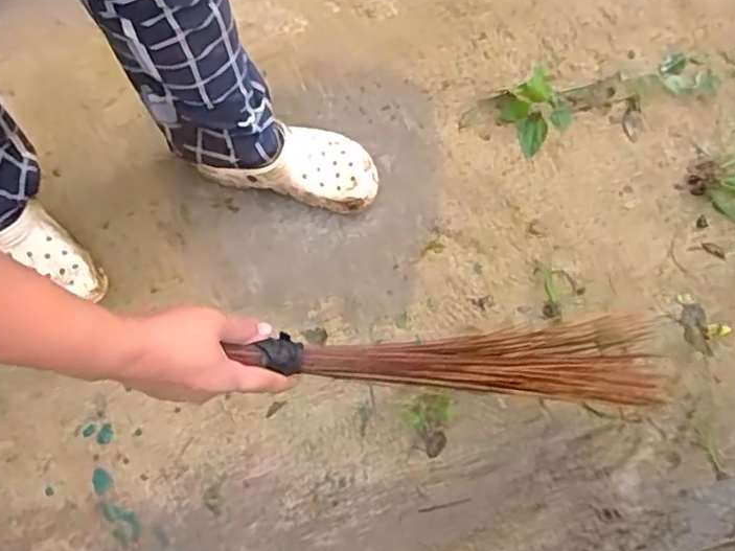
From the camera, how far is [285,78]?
3.328ft

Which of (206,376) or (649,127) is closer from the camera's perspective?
(206,376)

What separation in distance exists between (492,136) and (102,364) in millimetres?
695

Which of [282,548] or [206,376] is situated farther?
[282,548]

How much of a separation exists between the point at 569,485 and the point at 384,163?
51.0 cm

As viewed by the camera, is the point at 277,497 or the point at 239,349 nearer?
the point at 239,349

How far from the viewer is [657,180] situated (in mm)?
934

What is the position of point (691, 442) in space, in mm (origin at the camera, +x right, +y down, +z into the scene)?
(420, 217, 840)

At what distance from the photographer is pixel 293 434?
0.865 meters

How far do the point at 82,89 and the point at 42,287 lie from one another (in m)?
0.716

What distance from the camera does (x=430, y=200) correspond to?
942mm

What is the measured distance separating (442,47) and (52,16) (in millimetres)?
628

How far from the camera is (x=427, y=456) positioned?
854 millimetres

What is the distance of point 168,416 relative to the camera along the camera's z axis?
87.6cm

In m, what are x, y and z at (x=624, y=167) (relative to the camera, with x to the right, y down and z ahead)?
(0.375, -0.157, 0.947)

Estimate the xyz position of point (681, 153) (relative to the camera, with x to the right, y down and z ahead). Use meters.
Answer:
(0.457, -0.178, 0.947)

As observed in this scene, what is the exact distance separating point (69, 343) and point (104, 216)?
57.6 centimetres

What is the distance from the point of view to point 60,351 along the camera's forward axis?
1.369ft

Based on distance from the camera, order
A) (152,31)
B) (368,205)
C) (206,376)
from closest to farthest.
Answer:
(206,376) → (152,31) → (368,205)

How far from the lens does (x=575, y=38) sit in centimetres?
101.0

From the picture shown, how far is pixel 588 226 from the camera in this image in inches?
36.20

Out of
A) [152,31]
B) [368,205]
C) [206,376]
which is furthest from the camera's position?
[368,205]

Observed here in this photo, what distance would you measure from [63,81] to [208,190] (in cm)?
30.4
